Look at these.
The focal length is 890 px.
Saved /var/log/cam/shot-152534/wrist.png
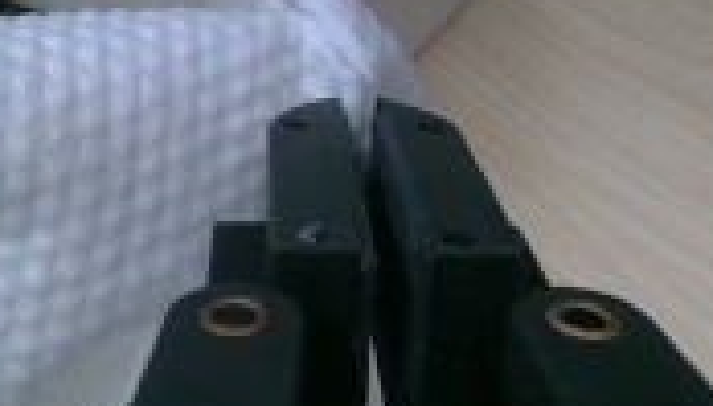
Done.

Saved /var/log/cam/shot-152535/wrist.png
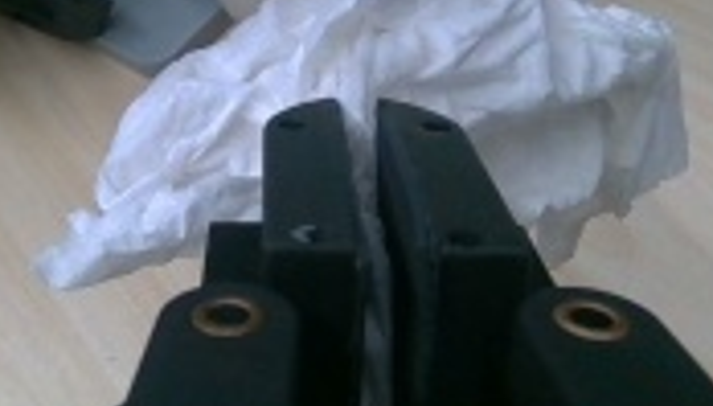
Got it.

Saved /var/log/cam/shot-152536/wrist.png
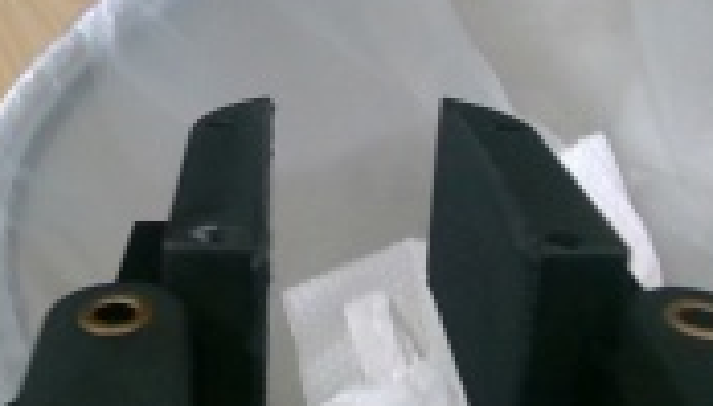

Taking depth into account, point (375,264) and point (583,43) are nine centimetres apart.
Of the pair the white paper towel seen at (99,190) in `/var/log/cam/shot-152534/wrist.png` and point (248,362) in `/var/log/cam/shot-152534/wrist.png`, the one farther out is the white paper towel seen at (99,190) in `/var/log/cam/shot-152534/wrist.png`.
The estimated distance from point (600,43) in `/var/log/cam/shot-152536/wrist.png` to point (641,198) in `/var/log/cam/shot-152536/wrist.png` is five centimetres.
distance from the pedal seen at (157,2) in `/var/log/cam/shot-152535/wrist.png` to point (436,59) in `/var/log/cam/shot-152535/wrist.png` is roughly twenty-four centimetres
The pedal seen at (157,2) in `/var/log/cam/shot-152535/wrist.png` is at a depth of thirty-two centimetres.
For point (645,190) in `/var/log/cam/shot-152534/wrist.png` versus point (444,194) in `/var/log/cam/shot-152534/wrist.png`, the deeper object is point (645,190) in `/var/log/cam/shot-152534/wrist.png`.
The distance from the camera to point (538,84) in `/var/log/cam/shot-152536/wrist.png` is twenty-eight centimetres.
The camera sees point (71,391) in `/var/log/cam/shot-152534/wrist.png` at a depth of thirteen centimetres.
